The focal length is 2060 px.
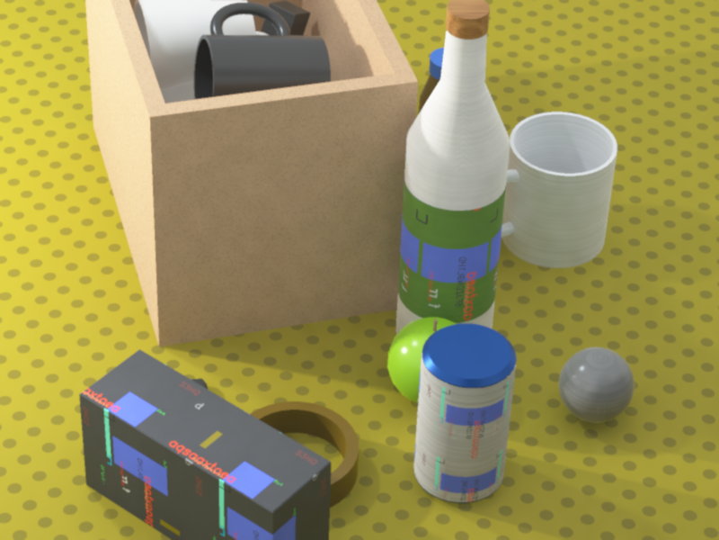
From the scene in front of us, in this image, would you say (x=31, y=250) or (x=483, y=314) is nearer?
(x=483, y=314)

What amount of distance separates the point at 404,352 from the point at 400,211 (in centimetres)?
11.9

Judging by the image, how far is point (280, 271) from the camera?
1594 mm

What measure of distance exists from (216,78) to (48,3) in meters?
0.483

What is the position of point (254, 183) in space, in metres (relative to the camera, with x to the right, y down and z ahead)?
(-0.078, -0.065, 1.532)

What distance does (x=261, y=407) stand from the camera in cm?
156.0

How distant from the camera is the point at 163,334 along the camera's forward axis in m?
1.602

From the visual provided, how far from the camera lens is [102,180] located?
1.770 metres

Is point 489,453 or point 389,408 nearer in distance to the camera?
point 489,453

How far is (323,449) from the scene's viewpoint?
1.528 m

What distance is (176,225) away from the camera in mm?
1537

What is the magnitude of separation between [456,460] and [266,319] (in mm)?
237

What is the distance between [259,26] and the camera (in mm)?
1793

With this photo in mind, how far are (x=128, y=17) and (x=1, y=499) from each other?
0.377 m

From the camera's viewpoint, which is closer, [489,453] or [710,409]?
[489,453]

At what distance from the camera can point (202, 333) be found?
5.290ft

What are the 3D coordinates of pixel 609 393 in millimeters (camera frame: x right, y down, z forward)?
(185, 91, 1522)

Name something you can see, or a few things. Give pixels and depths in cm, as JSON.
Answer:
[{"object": "can", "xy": [464, 412], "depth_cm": 142.7}, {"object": "bottle", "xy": [455, 185], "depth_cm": 149.5}]
